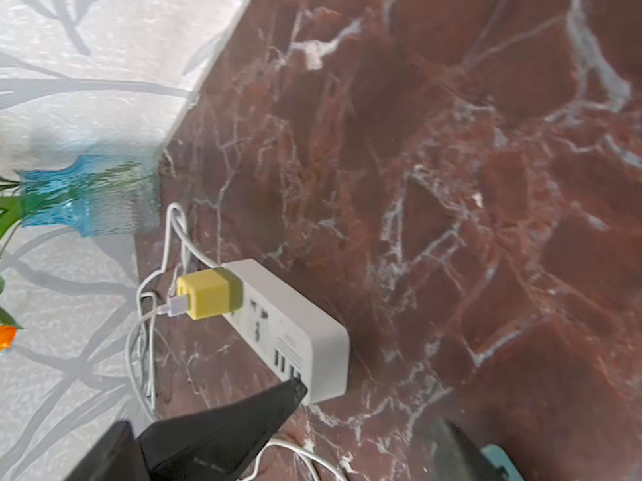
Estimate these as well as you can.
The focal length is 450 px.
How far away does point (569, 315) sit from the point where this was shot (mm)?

202

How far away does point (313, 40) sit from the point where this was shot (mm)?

323

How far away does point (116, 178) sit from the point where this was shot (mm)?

666

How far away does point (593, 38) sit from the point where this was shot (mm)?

178

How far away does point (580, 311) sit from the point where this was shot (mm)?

198

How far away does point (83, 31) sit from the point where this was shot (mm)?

436

